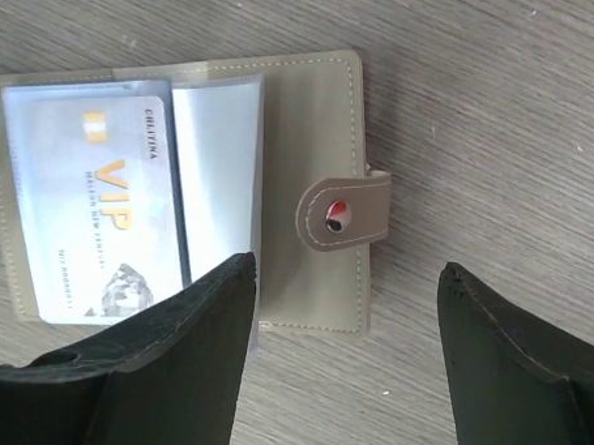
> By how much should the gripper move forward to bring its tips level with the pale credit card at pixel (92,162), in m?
0.059 m
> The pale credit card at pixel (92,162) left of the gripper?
yes
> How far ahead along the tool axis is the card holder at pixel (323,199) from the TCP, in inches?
0.8 in
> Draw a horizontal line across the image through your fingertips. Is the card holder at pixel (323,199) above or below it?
above
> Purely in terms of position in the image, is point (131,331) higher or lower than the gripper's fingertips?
lower
